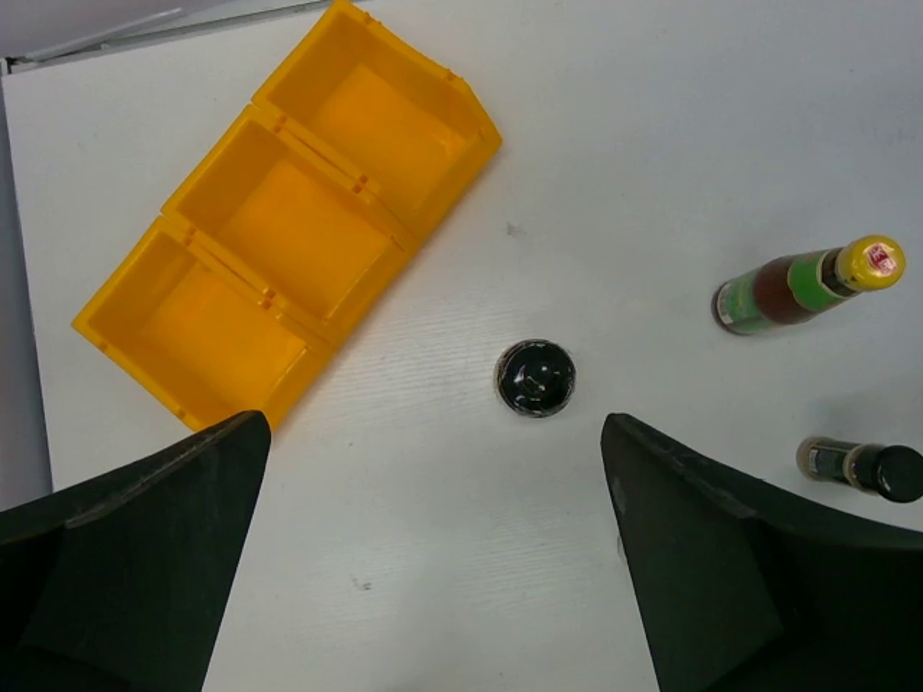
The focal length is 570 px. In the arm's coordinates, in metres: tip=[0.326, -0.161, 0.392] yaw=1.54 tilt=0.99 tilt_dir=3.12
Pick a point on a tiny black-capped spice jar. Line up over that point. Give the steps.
Tiny black-capped spice jar: pixel (889, 472)
Spot straight below the gripper: (456, 415)
Offset right in the image ≈ 0.314 m
Offset up in the image ≈ -0.039 m
Image right, in the arm's axes = (cos(yaw), sin(yaw)) = (cos(1.54), sin(1.54)) = (0.031, 1.000)
Image up, in the arm's axes = (-sin(yaw), cos(yaw)) = (-1.000, 0.031)
Move = offset right × image right + offset up × image up = 0.314 × (0.031, 1.000) + (-0.039) × (-1.000, 0.031) = (0.049, 0.313) m
New position = tip + move = (0.326, -0.161) + (0.049, 0.313) = (0.375, 0.152) m
Distance to move = √(0.049² + 0.313²) = 0.317 m
Lined up to begin with (within 0.02 m)? 0.317 ≥ 0.02, so no
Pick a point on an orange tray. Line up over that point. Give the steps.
Orange tray: pixel (270, 253)
Spot straight below the gripper: (456, 415)
Offset right in the image ≈ -0.179 m
Offset up in the image ≈ 0.156 m
Image right, in the arm's axes = (cos(yaw), sin(yaw)) = (cos(1.54), sin(1.54)) = (0.031, 1.000)
Image up, in the arm's axes = (-sin(yaw), cos(yaw)) = (-1.000, 0.031)
Move = offset right × image right + offset up × image up = -0.179 × (0.031, 1.000) + 0.156 × (-1.000, 0.031) = (-0.162, -0.174) m
New position = tip + move = (0.326, -0.161) + (-0.162, -0.174) = (0.164, -0.335) m
Distance to move = √((-0.162)² + (-0.174)²) = 0.238 m
Lined up to begin with (within 0.02 m)? 0.238 ≥ 0.02, so no
